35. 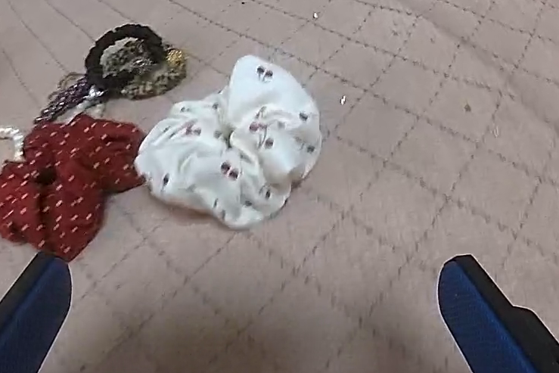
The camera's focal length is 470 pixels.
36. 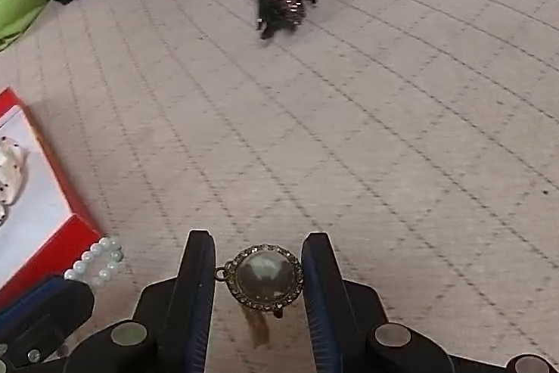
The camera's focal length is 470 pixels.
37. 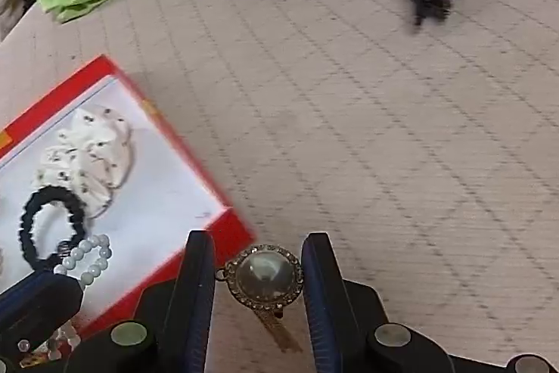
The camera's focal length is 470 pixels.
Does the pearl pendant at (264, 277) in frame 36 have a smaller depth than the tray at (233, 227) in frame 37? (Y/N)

Y

